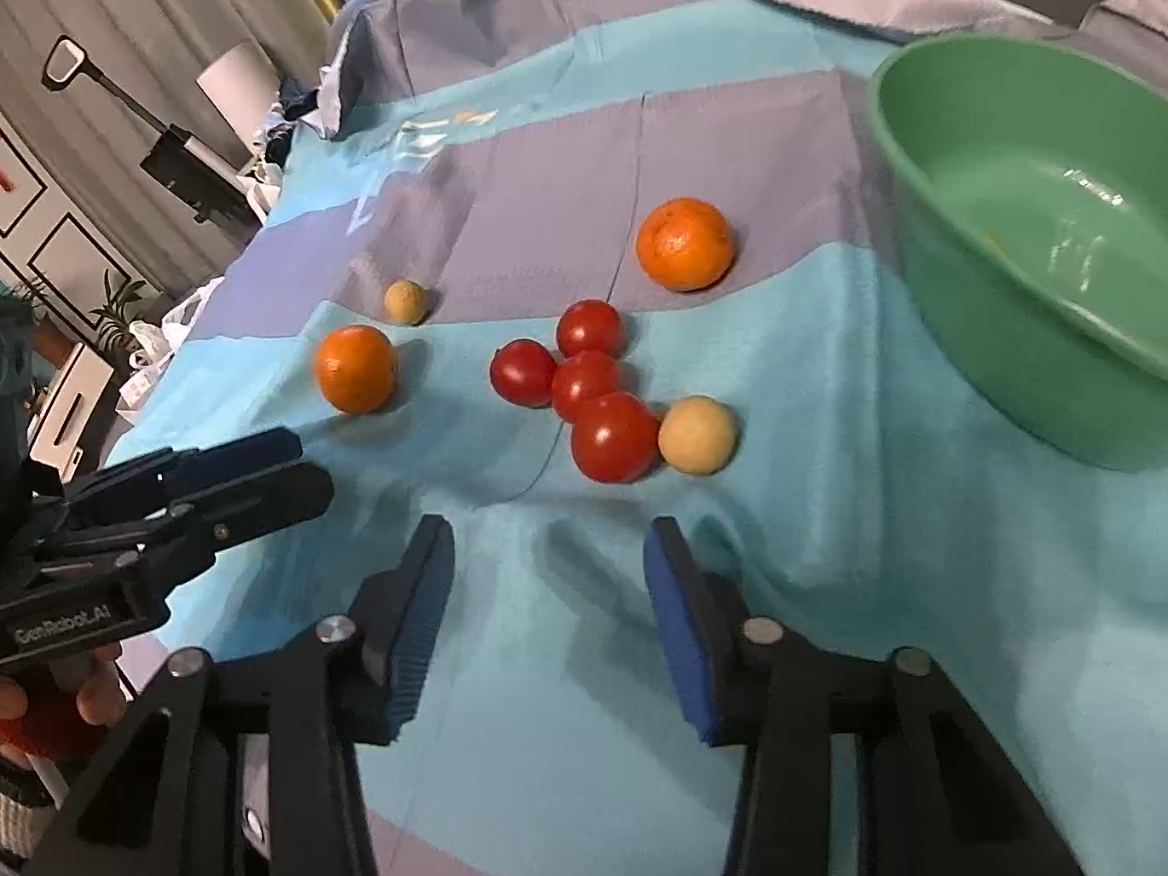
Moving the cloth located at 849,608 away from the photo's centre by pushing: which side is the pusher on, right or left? left
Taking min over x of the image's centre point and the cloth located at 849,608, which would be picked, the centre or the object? the centre
